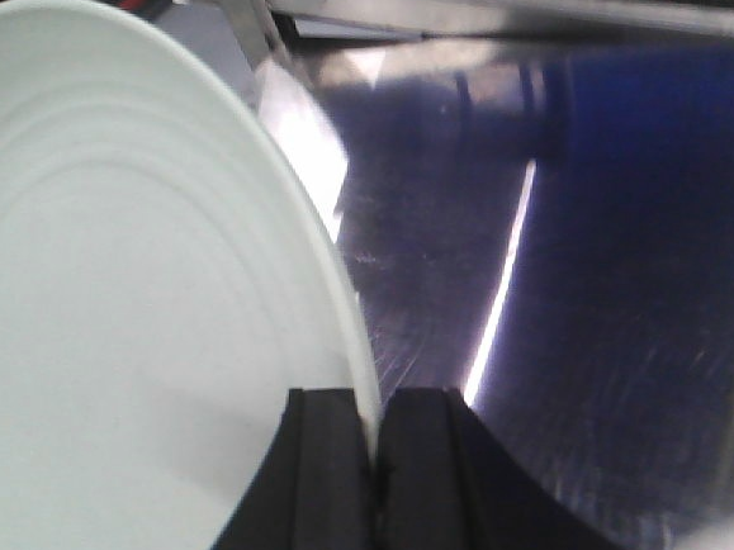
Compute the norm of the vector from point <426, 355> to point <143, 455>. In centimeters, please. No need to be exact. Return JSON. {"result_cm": 25}
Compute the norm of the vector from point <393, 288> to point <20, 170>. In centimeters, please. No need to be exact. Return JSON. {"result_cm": 30}
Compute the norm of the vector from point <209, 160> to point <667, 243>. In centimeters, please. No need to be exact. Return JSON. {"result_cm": 34}
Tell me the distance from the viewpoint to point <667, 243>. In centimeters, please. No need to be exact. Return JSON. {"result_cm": 39}
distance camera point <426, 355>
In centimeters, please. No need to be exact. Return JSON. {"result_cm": 39}
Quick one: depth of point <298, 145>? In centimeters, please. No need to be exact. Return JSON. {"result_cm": 52}
